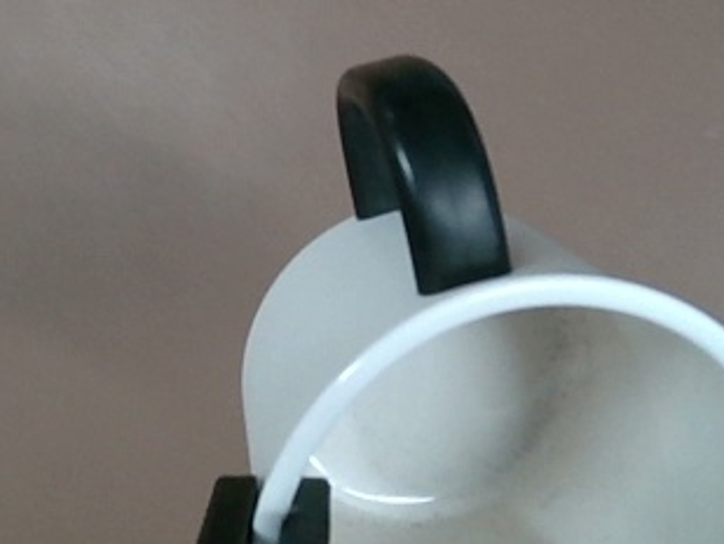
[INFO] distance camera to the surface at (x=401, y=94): 5.8 in.
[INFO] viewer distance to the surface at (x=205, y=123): 18.2 in.
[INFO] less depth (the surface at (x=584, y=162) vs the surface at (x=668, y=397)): The surface at (x=668, y=397).
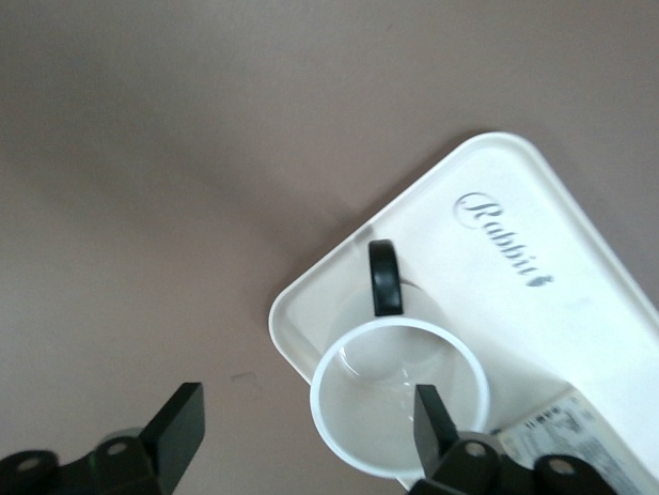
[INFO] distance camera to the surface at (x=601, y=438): 10.6 in.
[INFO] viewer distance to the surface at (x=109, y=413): 13.1 in.
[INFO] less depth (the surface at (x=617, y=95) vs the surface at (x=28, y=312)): The surface at (x=617, y=95).
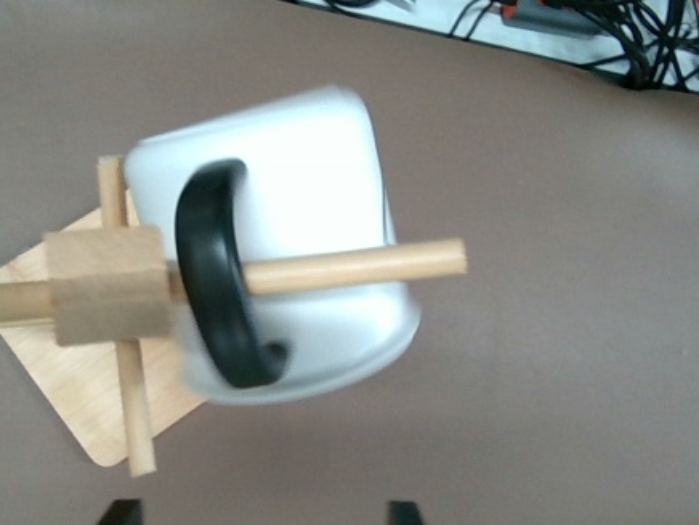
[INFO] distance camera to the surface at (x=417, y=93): 21.5 in.
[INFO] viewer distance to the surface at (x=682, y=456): 23.3 in.
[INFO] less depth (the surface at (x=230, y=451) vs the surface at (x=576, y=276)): The surface at (x=230, y=451).
